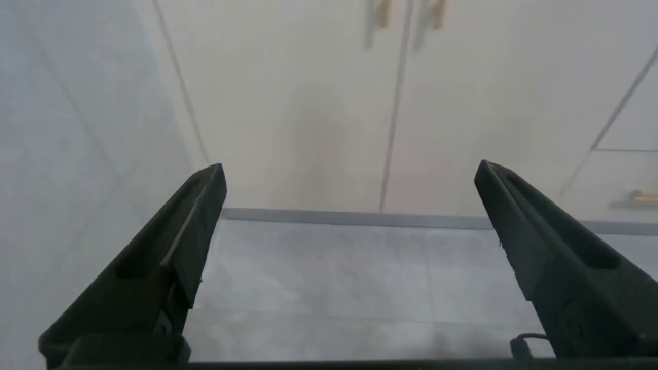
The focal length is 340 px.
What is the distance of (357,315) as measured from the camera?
75.6cm

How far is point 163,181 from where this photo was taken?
64.0 centimetres

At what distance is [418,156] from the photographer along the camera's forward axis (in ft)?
2.336

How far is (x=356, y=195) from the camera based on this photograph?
0.800 m

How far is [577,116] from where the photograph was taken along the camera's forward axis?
24.66 inches

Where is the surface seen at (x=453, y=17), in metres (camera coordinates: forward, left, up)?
(0.521, -0.202, 0.273)

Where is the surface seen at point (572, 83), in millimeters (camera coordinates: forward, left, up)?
(584, -438, 191)

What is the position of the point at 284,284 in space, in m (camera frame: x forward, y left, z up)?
(0.812, 0.102, -0.227)

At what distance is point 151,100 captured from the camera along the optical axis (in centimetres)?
58.8

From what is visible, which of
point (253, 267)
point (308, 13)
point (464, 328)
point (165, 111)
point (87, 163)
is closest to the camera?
point (87, 163)

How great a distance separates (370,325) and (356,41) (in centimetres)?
57.9

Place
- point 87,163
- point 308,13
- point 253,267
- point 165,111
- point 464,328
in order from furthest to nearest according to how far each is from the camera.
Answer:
point 253,267 > point 464,328 > point 165,111 > point 308,13 > point 87,163

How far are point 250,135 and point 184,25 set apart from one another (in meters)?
0.229

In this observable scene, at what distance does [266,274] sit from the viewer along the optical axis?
2.725ft

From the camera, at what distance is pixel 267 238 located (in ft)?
2.976

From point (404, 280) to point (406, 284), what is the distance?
1.2 centimetres

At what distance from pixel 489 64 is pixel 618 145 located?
358mm

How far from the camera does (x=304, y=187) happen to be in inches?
31.01

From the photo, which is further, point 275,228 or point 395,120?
point 275,228

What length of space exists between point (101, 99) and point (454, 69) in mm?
562

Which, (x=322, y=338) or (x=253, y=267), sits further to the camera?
(x=253, y=267)

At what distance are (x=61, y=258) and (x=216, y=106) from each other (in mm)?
364

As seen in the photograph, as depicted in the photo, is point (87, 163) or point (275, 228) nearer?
point (87, 163)
